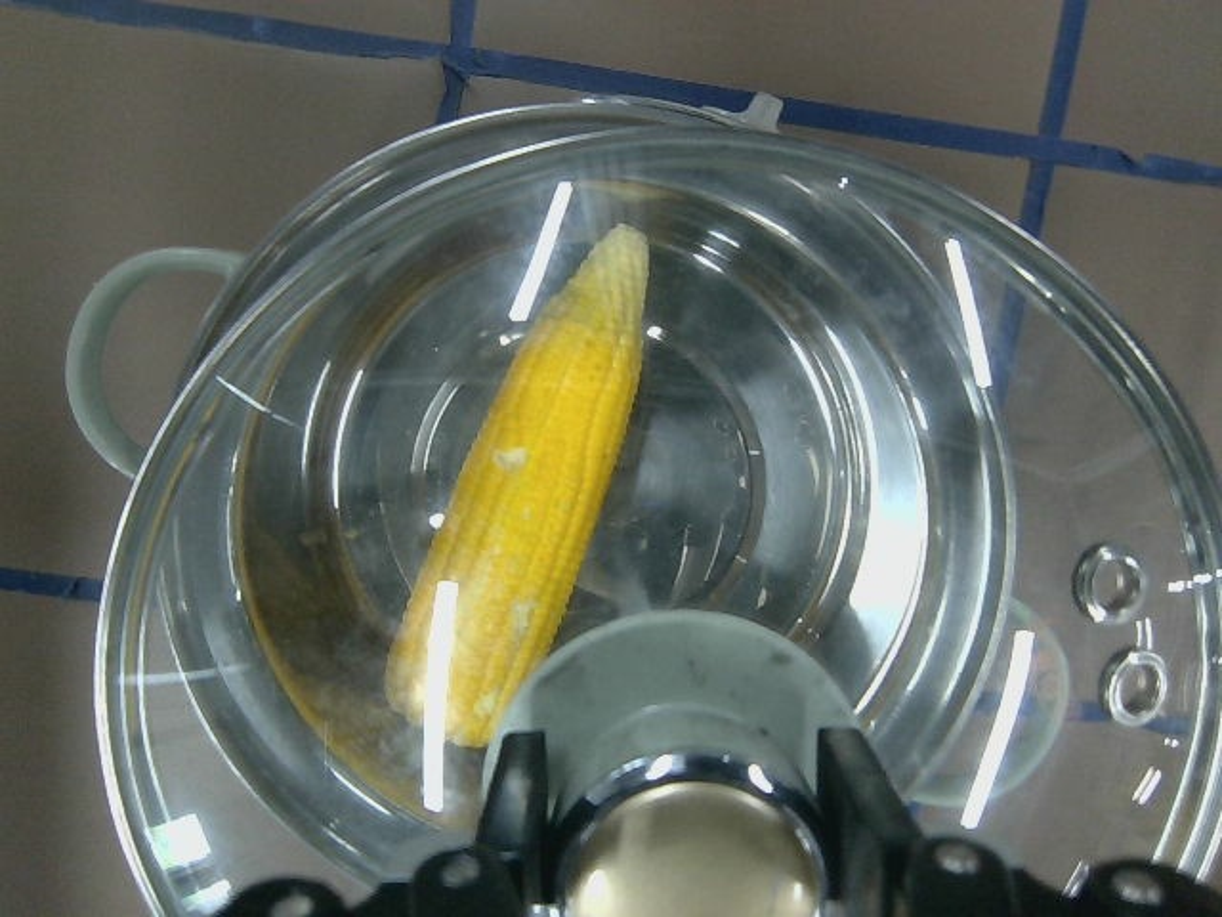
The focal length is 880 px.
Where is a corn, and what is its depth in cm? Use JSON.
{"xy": [493, 587], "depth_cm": 28.2}
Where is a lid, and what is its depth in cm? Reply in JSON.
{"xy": [898, 449], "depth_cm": 27.2}
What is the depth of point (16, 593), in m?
0.378
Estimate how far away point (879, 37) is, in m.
0.350
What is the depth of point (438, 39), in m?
0.346
